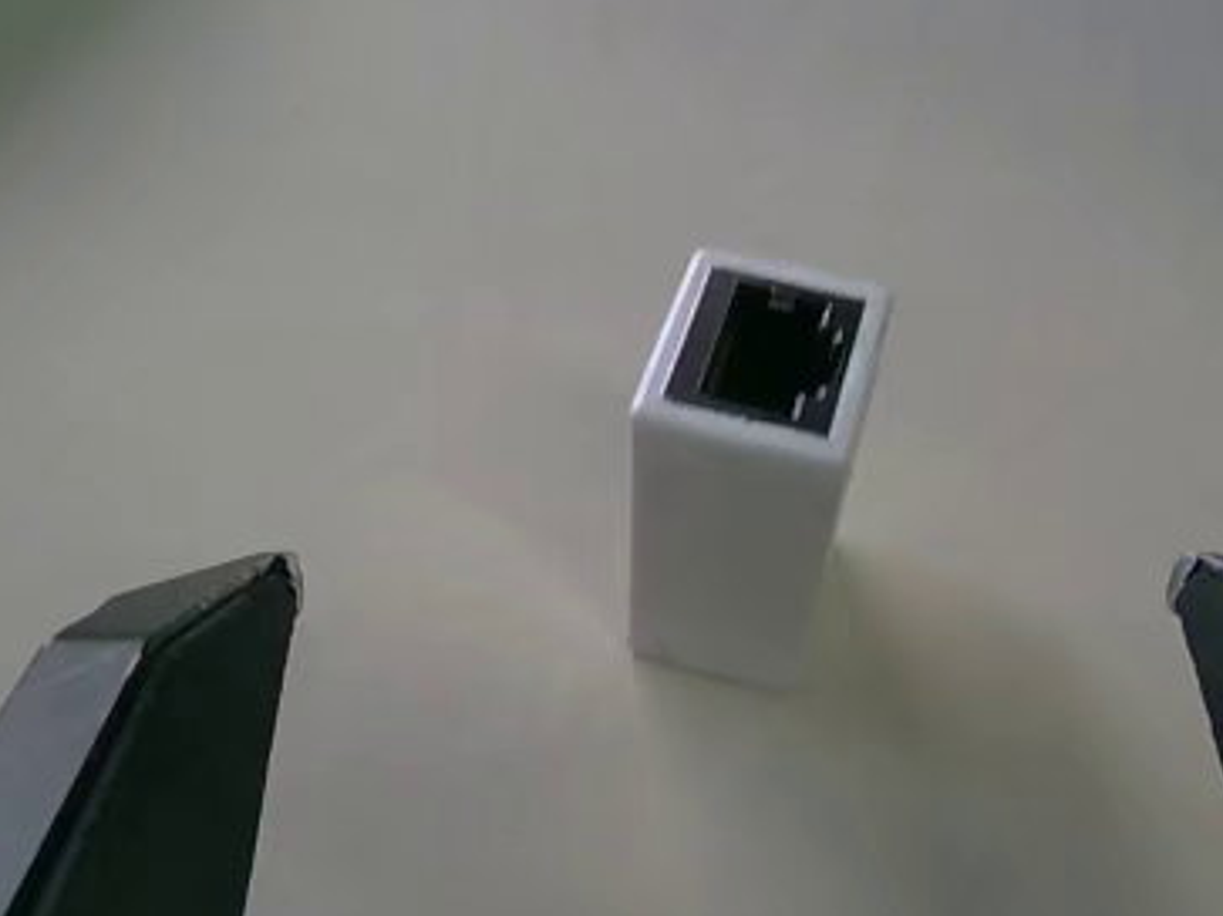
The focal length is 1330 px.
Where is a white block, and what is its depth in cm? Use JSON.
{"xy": [756, 385], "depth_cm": 10.8}
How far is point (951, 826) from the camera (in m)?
0.118
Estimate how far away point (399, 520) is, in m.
0.136
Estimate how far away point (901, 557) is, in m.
0.135
